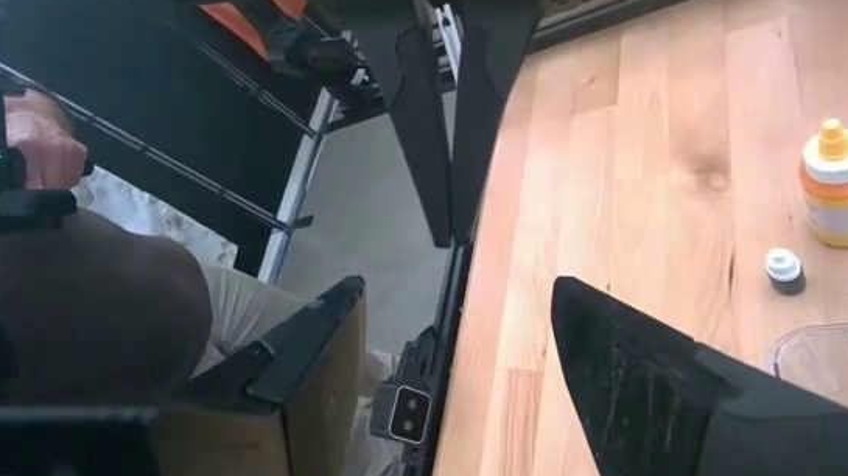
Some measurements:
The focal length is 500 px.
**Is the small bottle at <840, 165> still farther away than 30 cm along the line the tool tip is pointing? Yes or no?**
No.

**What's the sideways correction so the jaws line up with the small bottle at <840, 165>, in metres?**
Close to 0.213 m right.

